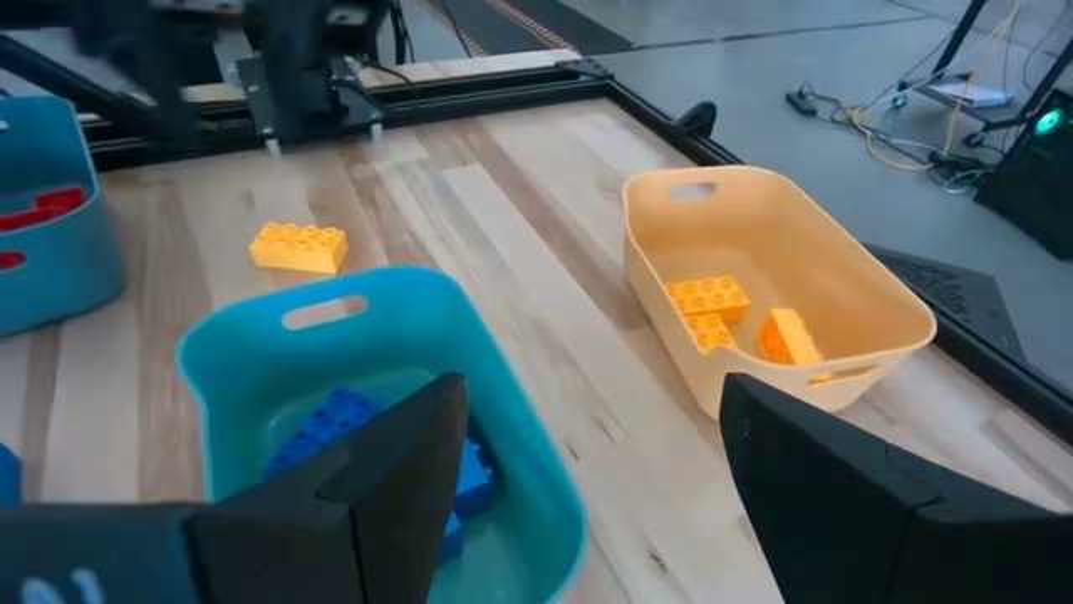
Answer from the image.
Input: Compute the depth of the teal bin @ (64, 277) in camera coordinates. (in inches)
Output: From the lens, the teal bin @ (64, 277) is about 13.6 inches away.
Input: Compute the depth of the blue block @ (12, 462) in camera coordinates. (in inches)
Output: From the lens, the blue block @ (12, 462) is about 11.2 inches away.
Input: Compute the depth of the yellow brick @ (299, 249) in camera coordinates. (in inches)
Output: From the lens, the yellow brick @ (299, 249) is about 16.3 inches away.
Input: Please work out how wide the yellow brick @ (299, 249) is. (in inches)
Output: In reality, the yellow brick @ (299, 249) is 1.4 inches wide.
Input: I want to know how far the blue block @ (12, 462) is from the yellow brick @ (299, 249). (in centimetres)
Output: Between the blue block @ (12, 462) and the yellow brick @ (299, 249), the distance is 20.4 centimetres.
